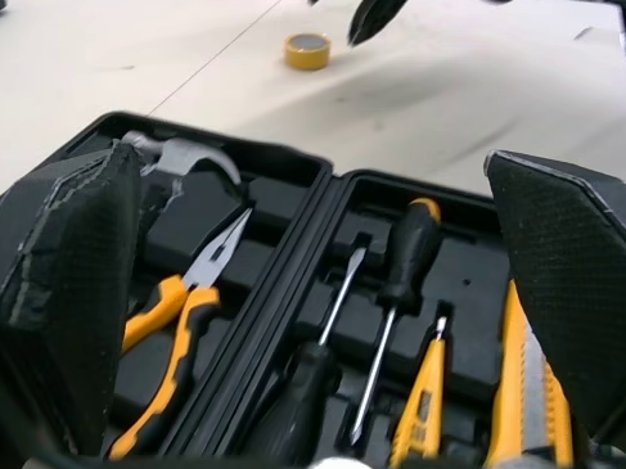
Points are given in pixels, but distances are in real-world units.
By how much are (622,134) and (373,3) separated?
229 mm

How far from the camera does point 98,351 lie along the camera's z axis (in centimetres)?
7.0

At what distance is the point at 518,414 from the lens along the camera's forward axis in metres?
0.219

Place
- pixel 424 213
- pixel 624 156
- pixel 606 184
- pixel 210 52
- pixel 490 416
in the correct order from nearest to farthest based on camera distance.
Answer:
pixel 606 184
pixel 490 416
pixel 424 213
pixel 624 156
pixel 210 52

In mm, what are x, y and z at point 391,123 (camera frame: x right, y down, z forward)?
(65, -93, 424)

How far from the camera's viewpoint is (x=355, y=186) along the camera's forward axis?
32.0 centimetres

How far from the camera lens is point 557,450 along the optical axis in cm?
21.1

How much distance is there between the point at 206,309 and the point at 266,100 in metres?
0.260

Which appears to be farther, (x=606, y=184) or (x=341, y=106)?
(x=341, y=106)

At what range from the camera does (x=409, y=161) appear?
385 millimetres

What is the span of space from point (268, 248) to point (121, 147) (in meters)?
0.195

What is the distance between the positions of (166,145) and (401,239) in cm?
17.6

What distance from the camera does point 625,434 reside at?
0.068 meters

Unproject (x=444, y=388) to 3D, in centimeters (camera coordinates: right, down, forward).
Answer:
(5.9, 6.9, 23.6)

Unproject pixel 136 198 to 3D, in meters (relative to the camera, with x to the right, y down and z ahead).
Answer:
(-0.032, -0.007, 0.091)

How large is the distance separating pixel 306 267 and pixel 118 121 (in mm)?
199

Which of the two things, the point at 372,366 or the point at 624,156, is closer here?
the point at 372,366

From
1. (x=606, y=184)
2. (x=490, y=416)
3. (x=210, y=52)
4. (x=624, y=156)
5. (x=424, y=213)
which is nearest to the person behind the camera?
(x=606, y=184)

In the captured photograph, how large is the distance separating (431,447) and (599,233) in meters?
0.163

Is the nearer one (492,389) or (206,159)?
(492,389)

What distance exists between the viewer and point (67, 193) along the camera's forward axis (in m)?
0.065

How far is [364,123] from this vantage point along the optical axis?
1.392ft

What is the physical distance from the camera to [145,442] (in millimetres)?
201
